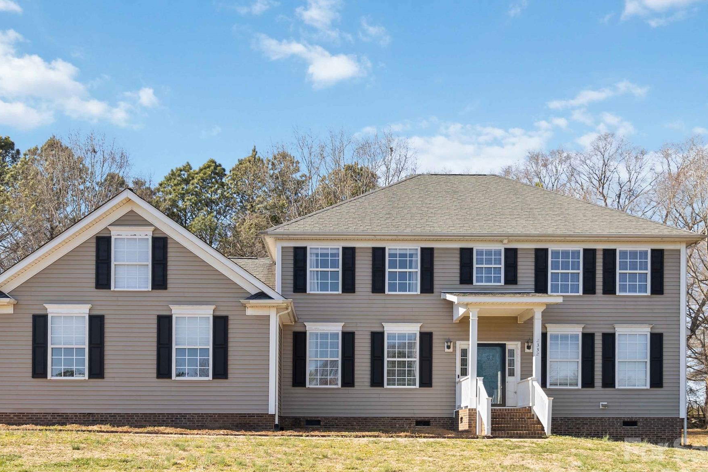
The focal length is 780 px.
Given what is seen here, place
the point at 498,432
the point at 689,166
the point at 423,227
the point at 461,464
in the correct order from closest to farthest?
1. the point at 461,464
2. the point at 498,432
3. the point at 423,227
4. the point at 689,166

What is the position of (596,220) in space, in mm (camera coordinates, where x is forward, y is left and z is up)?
(21992, -6763, 424)

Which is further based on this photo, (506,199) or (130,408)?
(506,199)

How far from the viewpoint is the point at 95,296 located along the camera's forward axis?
61.6 feet

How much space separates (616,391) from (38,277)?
15.2 meters

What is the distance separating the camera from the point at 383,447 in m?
15.3

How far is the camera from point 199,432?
17226mm

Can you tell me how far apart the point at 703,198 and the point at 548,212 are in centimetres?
1364

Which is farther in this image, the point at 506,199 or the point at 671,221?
the point at 671,221

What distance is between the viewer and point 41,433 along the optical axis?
616 inches

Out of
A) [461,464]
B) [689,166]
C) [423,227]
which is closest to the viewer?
[461,464]

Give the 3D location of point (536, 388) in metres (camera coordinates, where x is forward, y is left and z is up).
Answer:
(19.12, -4.43, -3.70)

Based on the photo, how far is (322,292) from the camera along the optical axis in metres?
21.3

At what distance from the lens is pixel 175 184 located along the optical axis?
43.8 metres

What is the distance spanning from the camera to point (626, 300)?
21.5 m

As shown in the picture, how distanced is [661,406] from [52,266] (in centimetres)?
1625

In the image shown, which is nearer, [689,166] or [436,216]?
[436,216]

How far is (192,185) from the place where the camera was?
1714 inches

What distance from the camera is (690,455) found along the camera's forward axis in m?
16.8

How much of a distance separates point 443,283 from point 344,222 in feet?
10.4

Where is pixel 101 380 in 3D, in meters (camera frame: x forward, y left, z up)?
(18.67, 6.03, -3.45)

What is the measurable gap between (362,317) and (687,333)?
18579 millimetres

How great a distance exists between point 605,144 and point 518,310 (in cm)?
2335
